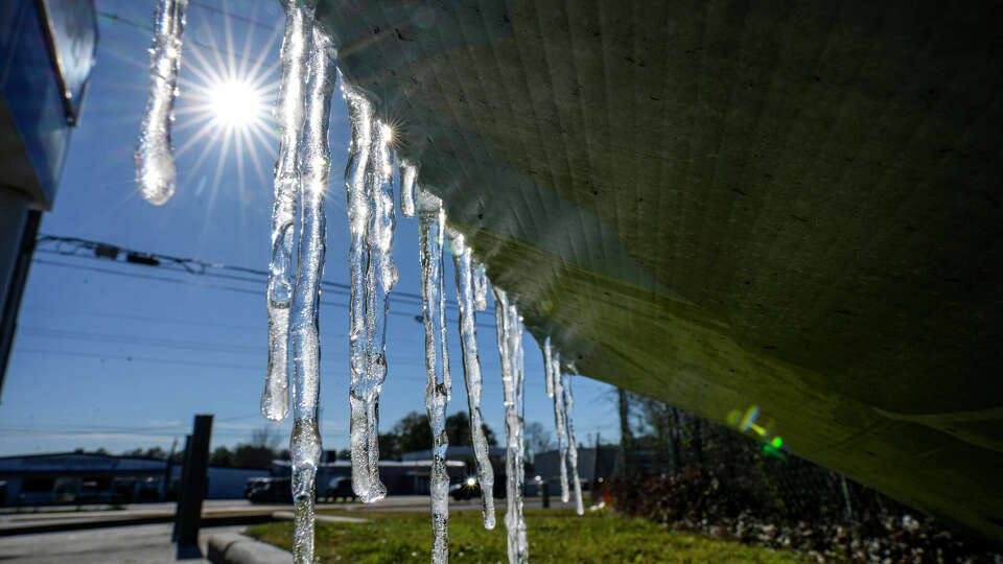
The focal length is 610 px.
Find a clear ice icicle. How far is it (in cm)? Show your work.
Pixel: (367, 283)
Opposite edges: (364, 95), (367, 502)
Size in pixels = sqrt((367 - 364)^2 + (502 - 95)^2) = 407 px
True size ≈ 29.0 cm
Depth = focal length * true size / size in pixels = 610 * 29.0 / 407 = 43.5 cm
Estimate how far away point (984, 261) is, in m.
0.359
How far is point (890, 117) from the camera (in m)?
0.337
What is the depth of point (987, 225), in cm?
35.1
